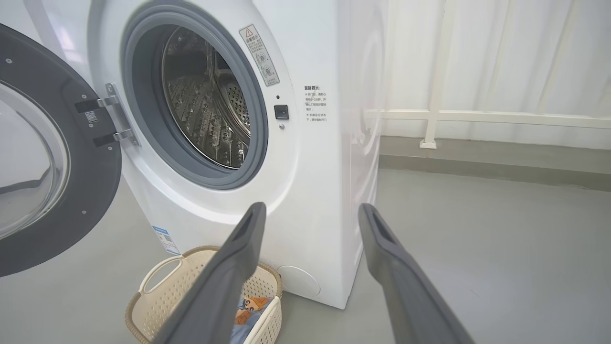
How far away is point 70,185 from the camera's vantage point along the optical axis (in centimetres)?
46.0

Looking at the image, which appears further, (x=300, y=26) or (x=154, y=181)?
(x=154, y=181)

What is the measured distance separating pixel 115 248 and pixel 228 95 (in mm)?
686

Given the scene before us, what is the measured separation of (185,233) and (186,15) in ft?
1.65

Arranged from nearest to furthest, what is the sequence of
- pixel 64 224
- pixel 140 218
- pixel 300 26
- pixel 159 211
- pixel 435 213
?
pixel 300 26, pixel 64 224, pixel 159 211, pixel 435 213, pixel 140 218

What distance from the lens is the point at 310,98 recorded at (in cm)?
31.1

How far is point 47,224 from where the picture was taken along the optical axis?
1.473 ft

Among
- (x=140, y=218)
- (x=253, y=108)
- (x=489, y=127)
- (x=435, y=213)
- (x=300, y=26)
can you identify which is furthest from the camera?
(x=489, y=127)

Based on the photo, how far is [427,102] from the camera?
1102 millimetres

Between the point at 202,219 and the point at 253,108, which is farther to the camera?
the point at 202,219

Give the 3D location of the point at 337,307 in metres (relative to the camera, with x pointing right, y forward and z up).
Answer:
(0.076, 0.545, -0.272)

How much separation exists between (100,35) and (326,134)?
0.48 m

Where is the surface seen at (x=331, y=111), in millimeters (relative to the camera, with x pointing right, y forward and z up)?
(34, 309, 105)

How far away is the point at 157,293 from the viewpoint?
523 millimetres

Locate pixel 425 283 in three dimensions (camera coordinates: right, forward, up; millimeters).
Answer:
(36, 69, -28)

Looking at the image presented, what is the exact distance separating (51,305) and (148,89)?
0.70 m

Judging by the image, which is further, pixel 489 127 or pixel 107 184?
pixel 489 127

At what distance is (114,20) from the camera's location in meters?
0.39

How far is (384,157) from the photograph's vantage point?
3.729ft

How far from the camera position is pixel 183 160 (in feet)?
1.78

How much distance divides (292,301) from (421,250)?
1.323ft

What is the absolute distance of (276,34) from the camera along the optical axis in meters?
0.29

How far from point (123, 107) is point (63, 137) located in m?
0.12
